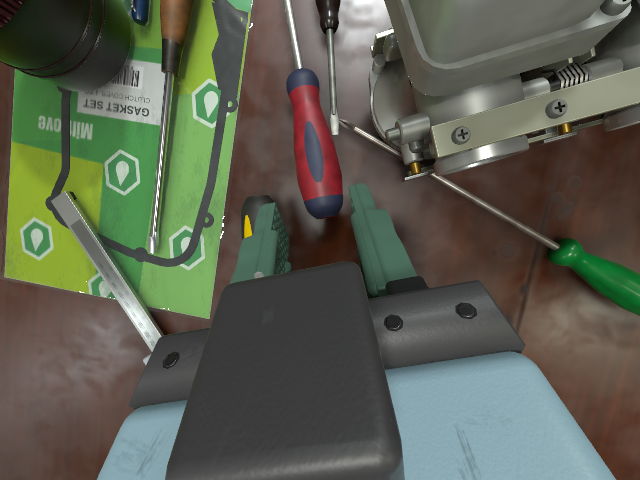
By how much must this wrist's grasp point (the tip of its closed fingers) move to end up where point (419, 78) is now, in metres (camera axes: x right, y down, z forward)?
(0.039, -0.044, -0.060)

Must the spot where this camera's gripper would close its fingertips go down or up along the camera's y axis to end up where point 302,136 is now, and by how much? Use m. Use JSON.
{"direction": "up", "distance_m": 0.056}

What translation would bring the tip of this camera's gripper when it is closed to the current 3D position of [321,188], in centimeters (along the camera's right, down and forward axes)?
(0.3, -2.0, 2.5)

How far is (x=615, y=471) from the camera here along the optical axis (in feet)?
0.709

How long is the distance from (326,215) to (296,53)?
4.74 inches

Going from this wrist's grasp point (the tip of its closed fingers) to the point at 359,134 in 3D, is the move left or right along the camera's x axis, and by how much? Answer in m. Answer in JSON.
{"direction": "right", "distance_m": 0.032}

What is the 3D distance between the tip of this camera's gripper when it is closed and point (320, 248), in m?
0.065

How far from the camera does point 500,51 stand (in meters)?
0.087

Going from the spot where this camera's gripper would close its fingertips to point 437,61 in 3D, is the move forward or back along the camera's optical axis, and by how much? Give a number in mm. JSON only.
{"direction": "back", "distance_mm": 69}

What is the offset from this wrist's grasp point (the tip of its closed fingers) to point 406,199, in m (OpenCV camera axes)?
(0.070, -0.016, 0.052)

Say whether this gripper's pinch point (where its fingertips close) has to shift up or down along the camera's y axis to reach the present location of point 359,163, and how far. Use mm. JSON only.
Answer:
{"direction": "up", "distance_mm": 45}

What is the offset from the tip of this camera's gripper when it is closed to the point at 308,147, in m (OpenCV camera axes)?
(-0.006, -0.048, 0.024)

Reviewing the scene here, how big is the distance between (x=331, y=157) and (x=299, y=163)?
0.023m

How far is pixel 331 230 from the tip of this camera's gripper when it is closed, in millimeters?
60

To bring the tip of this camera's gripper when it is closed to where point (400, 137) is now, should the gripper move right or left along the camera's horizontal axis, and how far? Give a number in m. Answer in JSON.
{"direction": "right", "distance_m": 0.041}

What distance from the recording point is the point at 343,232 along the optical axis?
21.6 centimetres

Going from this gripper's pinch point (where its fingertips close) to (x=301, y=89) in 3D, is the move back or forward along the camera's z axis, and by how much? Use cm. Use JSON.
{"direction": "forward", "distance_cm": 2.8}

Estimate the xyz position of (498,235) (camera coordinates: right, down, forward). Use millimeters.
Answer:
(139, -4, 206)

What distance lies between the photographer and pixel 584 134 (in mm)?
195

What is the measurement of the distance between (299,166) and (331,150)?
0.99 inches
